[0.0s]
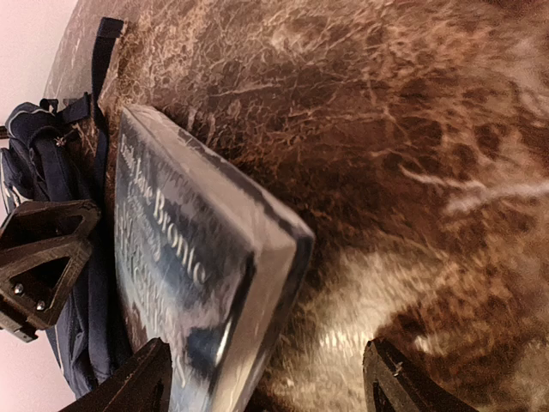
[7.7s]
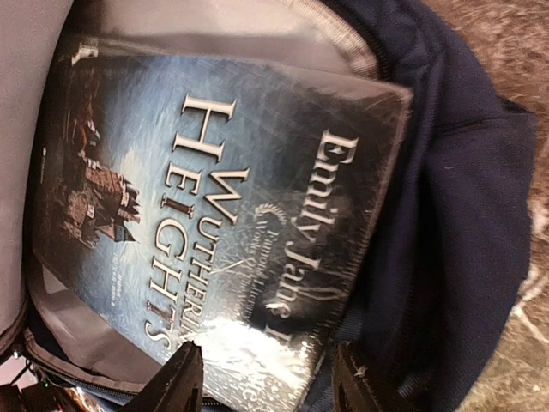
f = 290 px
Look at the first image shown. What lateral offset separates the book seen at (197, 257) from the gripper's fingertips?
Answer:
0.7 inches to the left
